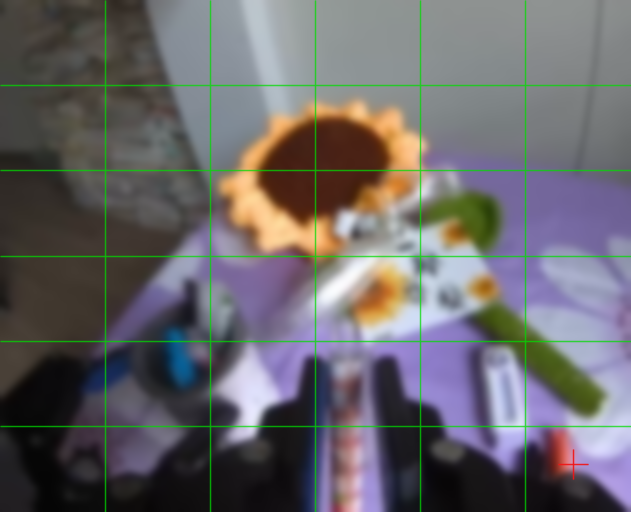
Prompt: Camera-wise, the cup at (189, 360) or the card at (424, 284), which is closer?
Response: cup

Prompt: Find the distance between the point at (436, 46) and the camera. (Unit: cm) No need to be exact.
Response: 57

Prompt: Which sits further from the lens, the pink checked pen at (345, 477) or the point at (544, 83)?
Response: point at (544, 83)

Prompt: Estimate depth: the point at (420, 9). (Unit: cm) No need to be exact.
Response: 54

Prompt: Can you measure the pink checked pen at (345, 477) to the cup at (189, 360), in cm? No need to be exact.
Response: 11

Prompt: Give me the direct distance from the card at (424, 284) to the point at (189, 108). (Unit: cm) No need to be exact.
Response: 69

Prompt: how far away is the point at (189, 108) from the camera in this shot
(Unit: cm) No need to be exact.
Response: 81

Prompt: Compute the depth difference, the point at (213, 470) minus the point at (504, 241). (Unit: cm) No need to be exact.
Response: -29

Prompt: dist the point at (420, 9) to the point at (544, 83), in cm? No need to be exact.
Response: 22

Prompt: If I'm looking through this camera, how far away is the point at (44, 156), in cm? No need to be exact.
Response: 164

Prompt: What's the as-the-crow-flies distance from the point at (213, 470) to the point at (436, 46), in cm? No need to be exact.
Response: 65

